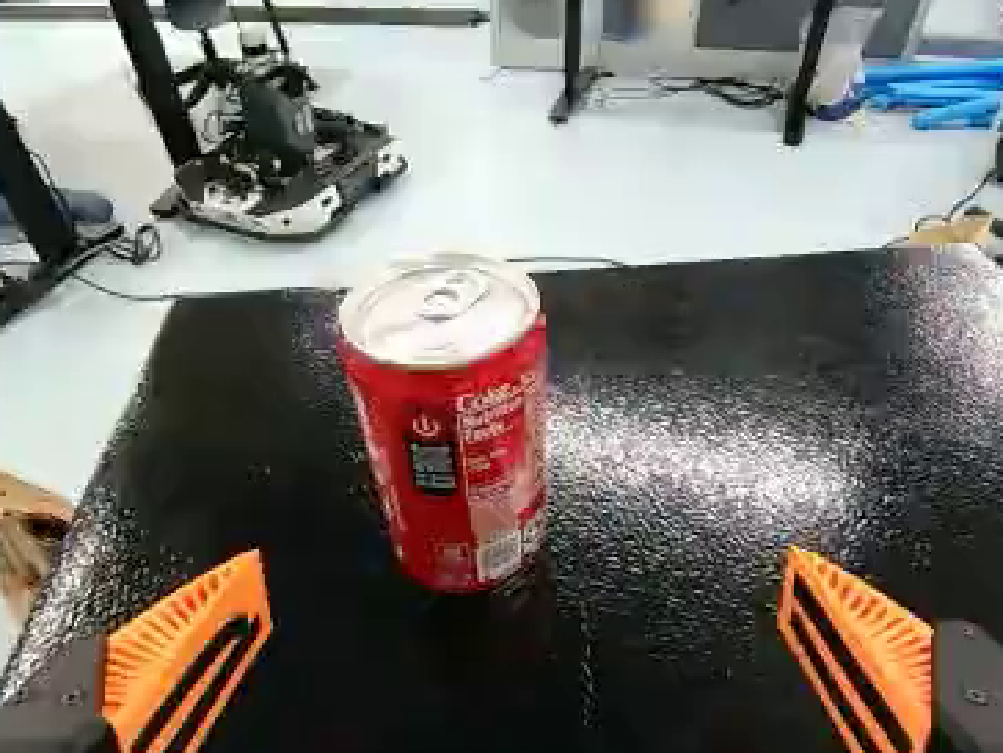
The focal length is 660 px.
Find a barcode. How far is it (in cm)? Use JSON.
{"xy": [500, 555], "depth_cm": 22.4}
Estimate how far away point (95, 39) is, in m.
3.427
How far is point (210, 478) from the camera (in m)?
0.270
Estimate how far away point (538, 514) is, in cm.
22.5
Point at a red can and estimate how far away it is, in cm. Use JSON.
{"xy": [445, 335], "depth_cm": 17.3}
